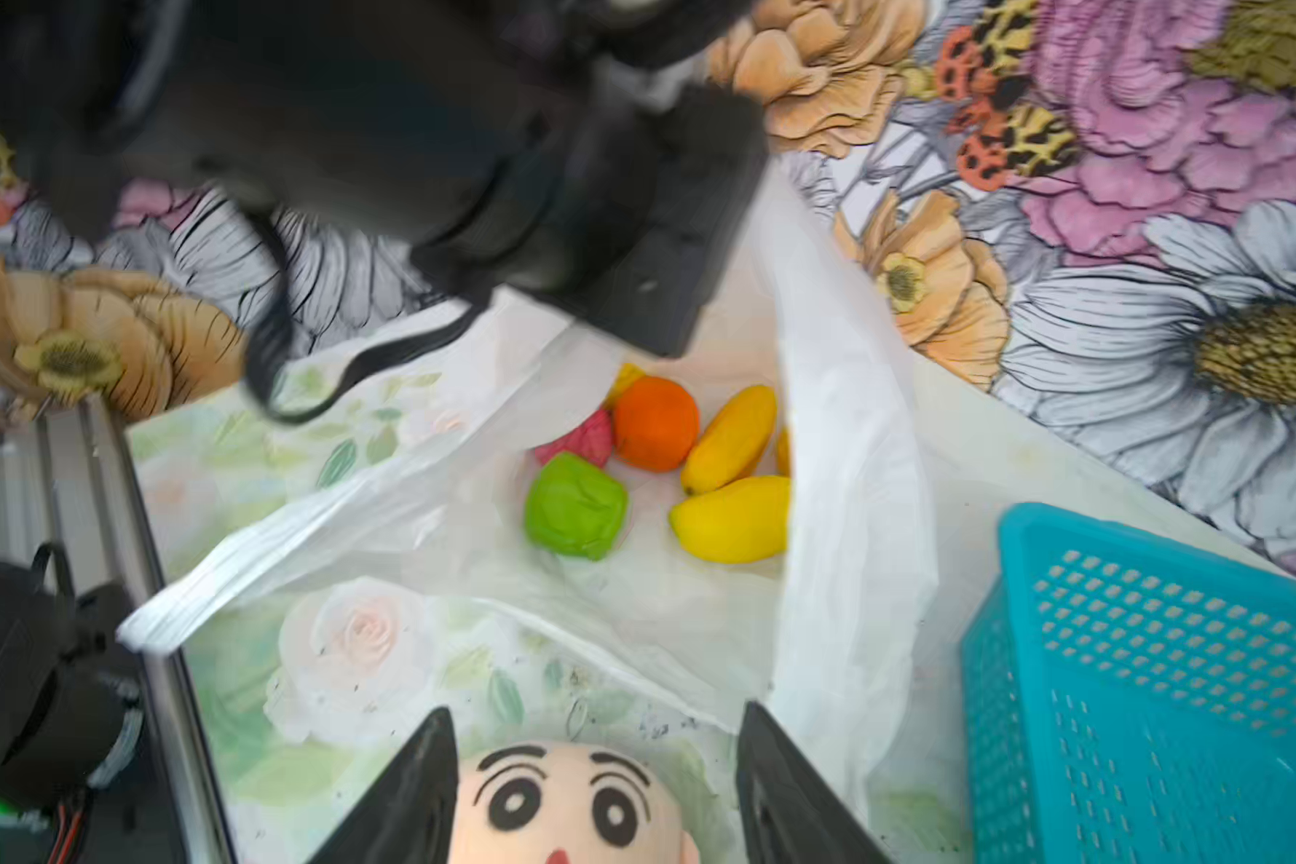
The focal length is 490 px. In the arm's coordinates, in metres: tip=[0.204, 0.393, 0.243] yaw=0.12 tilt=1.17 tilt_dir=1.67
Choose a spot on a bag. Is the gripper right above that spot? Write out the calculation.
Bag: pixel (850, 482)
Going straight down, the gripper lands at: (577, 823)
Gap right in the picture ≈ 0.102 m
Gap up in the picture ≈ 0.090 m
Picture right, in the arm's axes = (cos(yaw), sin(yaw)) = (cos(0.12), sin(0.12)) = (0.993, 0.120)
Picture up, in the arm's axes = (-sin(yaw), cos(yaw)) = (-0.120, 0.993)
Move = gap right × picture right + gap up × picture up = 0.102 × (0.993, 0.120) + 0.090 × (-0.120, 0.993) = (0.090, 0.102) m
Goal = tip + move = (0.204, 0.393) + (0.090, 0.102) = (0.294, 0.495) m
Distance to move = √(0.090² + 0.102²) = 0.136 m
Lined up (within 0.02 m)? 0.136 ≥ 0.02, so no
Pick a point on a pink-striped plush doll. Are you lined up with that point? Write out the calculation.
Pink-striped plush doll: pixel (562, 808)
Going straight down, the gripper lands at: (577, 823)
Gap right in the picture ≈ -0.006 m
Gap up in the picture ≈ 0.005 m
Picture right, in the arm's axes = (cos(yaw), sin(yaw)) = (cos(0.12), sin(0.12)) = (0.993, 0.120)
Picture up, in the arm's axes = (-sin(yaw), cos(yaw)) = (-0.120, 0.993)
Move = gap right × picture right + gap up × picture up = -0.006 × (0.993, 0.120) + 0.005 × (-0.120, 0.993) = (-0.007, 0.004) m
Goal = tip + move = (0.204, 0.393) + (-0.007, 0.004) = (0.197, 0.397) m
Distance to move = √((-0.007)² + 0.004²) = 0.008 m
Lined up (within 0.02 m)? 0.008 < 0.02, so yes
